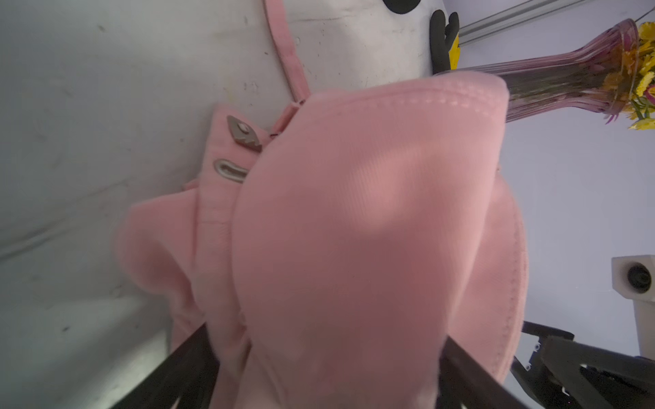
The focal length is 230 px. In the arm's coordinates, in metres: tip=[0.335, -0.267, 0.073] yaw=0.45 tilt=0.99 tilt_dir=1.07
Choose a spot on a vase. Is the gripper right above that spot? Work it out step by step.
Vase: pixel (585, 78)
Spot straight below the gripper: (244, 299)
Offset right in the image ≈ 0.325 m
Offset up in the image ≈ 0.192 m
Image right, in the arm's axes = (cos(yaw), sin(yaw)) = (cos(0.45), sin(0.45)) = (0.900, 0.435)
Image up, in the arm's axes = (-sin(yaw), cos(yaw)) = (-0.435, 0.900)
Move = offset right × image right + offset up × image up = 0.325 × (0.900, 0.435) + 0.192 × (-0.435, 0.900) = (0.209, 0.314) m
Goal = tip + move = (0.335, -0.267) + (0.209, 0.314) = (0.544, 0.047) m
Length of the move = √(0.209² + 0.314²) = 0.377 m
Lined up (within 0.02 m)? 0.377 ≥ 0.02, so no
